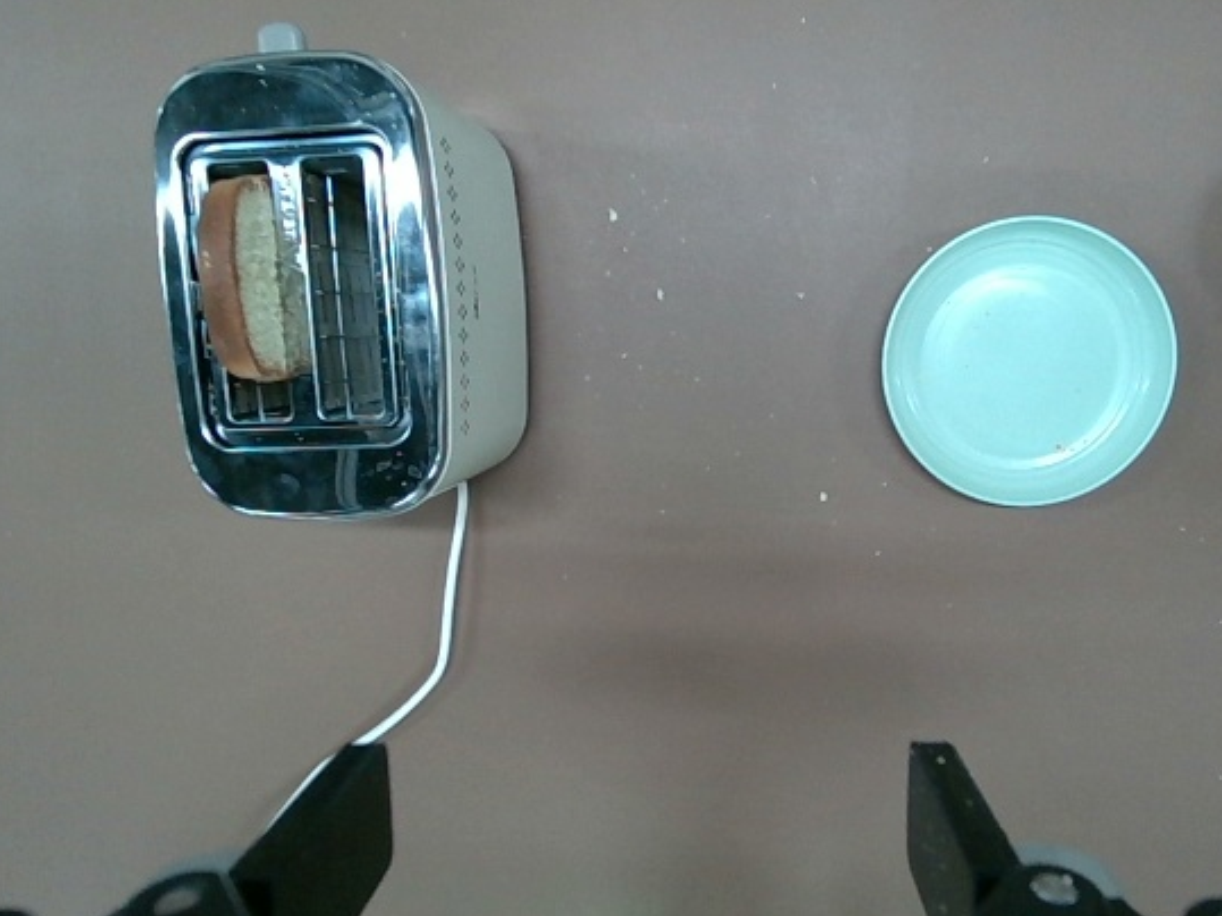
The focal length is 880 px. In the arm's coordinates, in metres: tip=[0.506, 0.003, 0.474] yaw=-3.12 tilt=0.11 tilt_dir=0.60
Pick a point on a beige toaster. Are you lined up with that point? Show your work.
Beige toaster: pixel (341, 284)
Spot straight below the gripper: (753, 417)
Error right in the image: about -0.219 m
Error up in the image: about 0.098 m
Image right, in the arm's axes = (cos(yaw), sin(yaw)) = (cos(-3.12), sin(-3.12)) = (-1.000, -0.022)
Image up, in the arm's axes = (-sin(yaw), cos(yaw)) = (0.022, -1.000)
Move = error right * image right + error up * image up = -0.219 * (-1.000, -0.022) + 0.098 * (0.022, -1.000) = (0.221, -0.093) m
Goal = tip + move = (0.506, 0.003) + (0.221, -0.093) = (0.727, -0.090) m
Distance to move = sqrt(0.221^2 + (-0.093)^2) = 0.240 m
Lined up (within 0.02 m)? 0.240 >= 0.02, so no
